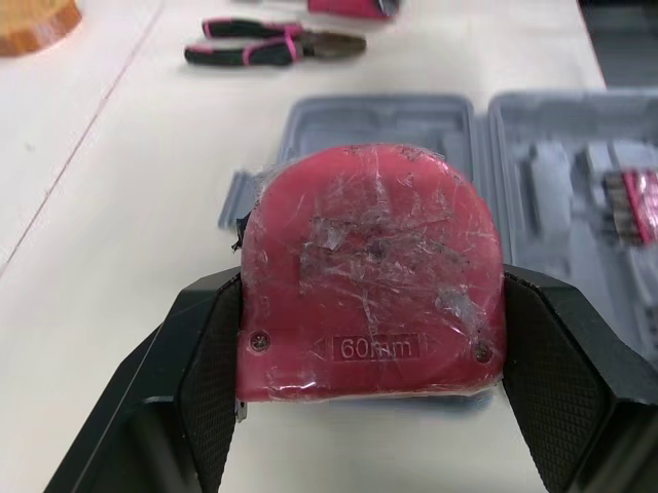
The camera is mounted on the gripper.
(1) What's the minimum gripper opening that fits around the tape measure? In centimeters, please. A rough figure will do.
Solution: 6 cm
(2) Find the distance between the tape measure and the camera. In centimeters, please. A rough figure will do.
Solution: 8 cm
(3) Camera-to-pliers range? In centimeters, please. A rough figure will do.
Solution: 33 cm
